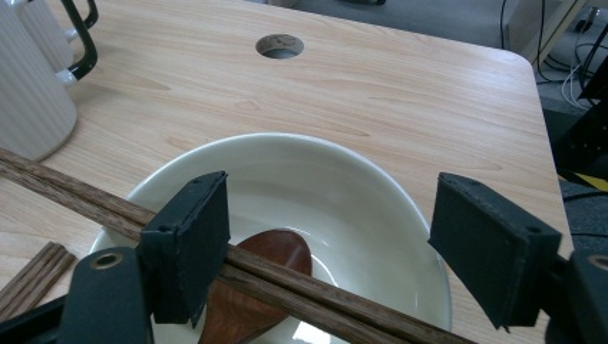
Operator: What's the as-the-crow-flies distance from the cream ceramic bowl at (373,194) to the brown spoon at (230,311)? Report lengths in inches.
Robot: 2.9 inches
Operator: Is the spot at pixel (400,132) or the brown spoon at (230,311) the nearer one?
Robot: the brown spoon at (230,311)
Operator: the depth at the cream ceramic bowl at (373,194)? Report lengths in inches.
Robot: 5.3 inches
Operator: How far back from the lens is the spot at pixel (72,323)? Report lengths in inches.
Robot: 1.9 inches
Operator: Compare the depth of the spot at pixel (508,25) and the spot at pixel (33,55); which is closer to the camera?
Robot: the spot at pixel (33,55)
